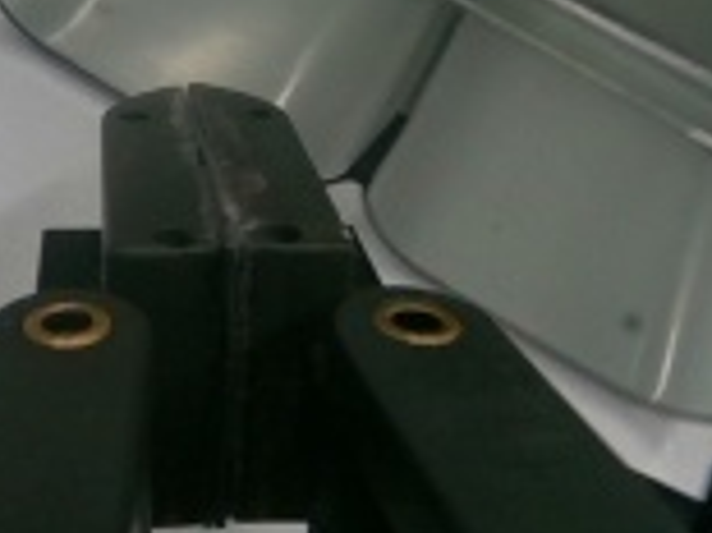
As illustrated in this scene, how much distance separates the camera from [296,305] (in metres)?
0.082

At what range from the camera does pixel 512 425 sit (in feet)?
0.220

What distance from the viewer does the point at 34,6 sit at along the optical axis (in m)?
0.138

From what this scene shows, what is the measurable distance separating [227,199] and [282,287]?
0.011 m

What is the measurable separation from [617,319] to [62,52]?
8.7cm

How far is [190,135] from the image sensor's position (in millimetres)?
99

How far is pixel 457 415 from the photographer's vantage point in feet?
0.221

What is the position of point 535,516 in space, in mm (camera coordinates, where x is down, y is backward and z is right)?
(14, -59, 9)

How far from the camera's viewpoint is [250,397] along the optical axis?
0.082 metres

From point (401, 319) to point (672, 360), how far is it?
82 millimetres

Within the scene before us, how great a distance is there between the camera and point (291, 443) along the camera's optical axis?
84mm

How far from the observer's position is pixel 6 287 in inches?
4.67

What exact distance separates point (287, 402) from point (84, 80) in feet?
0.243

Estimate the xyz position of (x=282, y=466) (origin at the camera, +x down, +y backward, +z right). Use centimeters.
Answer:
(1.7, -8.5, -0.6)

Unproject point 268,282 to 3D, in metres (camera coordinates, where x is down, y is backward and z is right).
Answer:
(0.001, -0.080, -0.007)

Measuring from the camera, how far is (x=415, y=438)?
65 millimetres

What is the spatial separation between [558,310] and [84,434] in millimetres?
98
